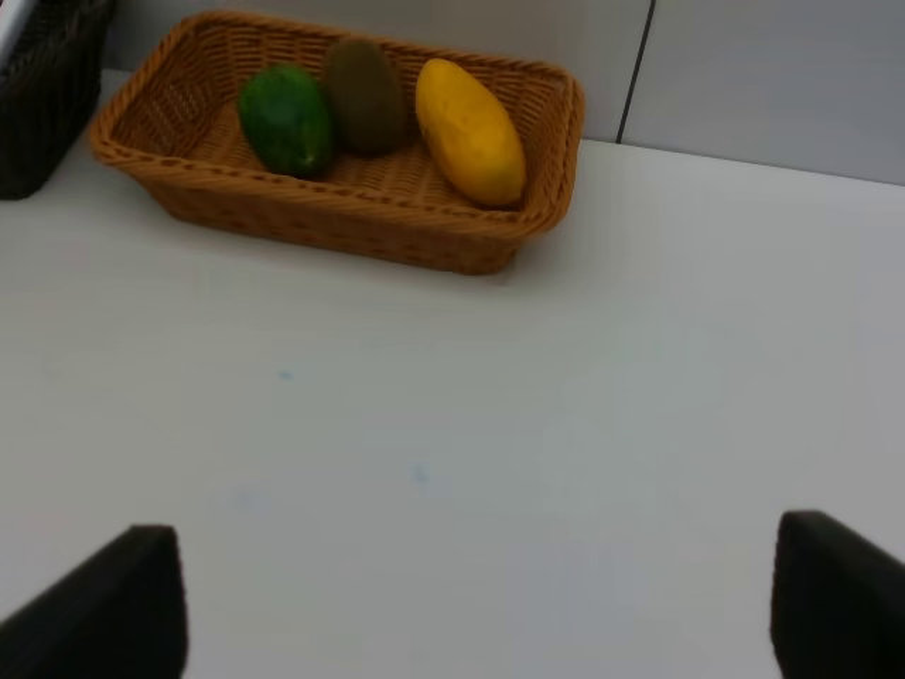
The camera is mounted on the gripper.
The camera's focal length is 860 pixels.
Operator: Along the approach vector, what's the offset from the TCP to the tan basket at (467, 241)? Measure in millimeters.
Robot: 410 mm
